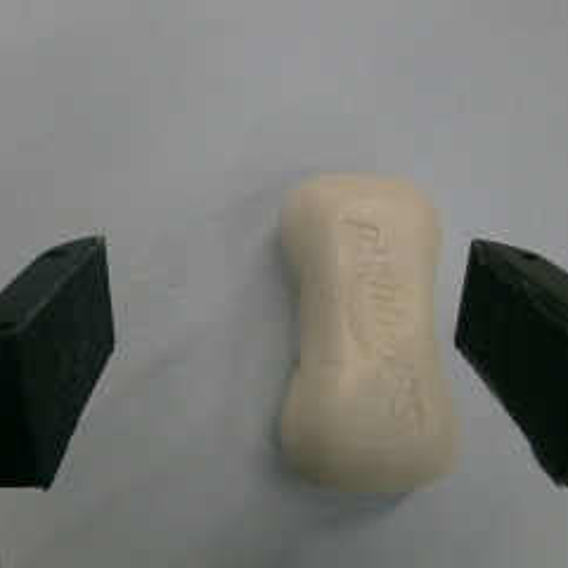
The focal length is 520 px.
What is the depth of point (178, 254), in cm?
16.9
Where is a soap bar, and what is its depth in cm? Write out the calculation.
Pixel: (370, 431)
Endpoints: (368, 176), (368, 491)
Span in pixels = 491 − 176 = 315 px
True span ≈ 8.9 cm
Depth = focal length × true span ÷ span in pixels = 520 × 8.9 ÷ 315 = 14.7 cm
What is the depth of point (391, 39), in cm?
19.8
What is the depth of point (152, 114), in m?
0.179
